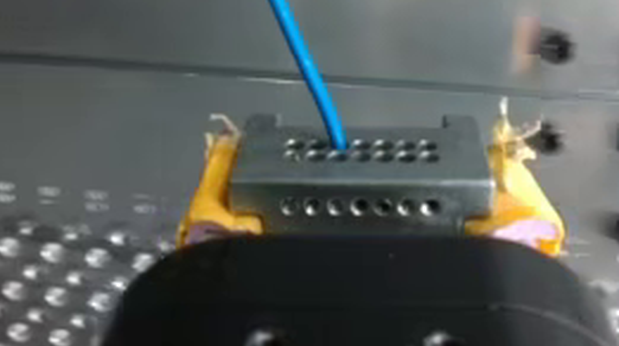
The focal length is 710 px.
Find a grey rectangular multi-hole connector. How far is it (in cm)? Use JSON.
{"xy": [406, 183], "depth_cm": 11.4}
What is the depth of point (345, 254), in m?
0.08
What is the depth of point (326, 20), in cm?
24.0
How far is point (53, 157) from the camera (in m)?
0.28
